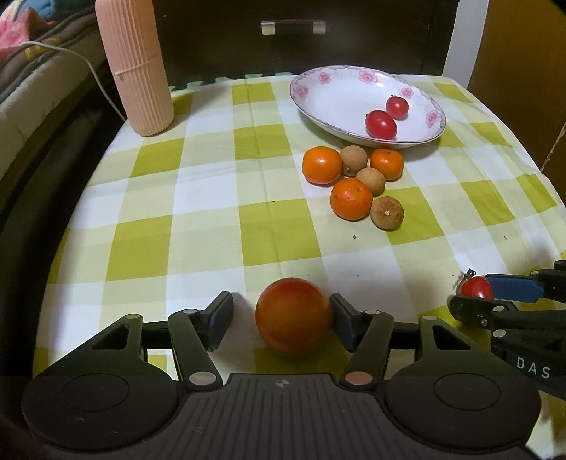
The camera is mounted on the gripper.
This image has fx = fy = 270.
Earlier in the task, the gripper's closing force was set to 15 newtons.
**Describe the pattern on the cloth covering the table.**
Yellow-green and white checks

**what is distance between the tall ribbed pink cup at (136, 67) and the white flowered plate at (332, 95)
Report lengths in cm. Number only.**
22.9

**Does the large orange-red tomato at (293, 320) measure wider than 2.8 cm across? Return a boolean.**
True

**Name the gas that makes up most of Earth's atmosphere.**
Nitrogen makes up most of Earth's atmosphere.

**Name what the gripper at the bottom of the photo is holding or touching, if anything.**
A round orange-red fruit, like a tomato

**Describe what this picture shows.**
A black gripper has a round orange-red fruit between its fingertips over a checked tablecloth, with more small round fruits, a plate and a tall pink object further back, and part of another gripper with a red fruit at the right.

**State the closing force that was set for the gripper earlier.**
The gripper's closing force was set to 15 newtons.

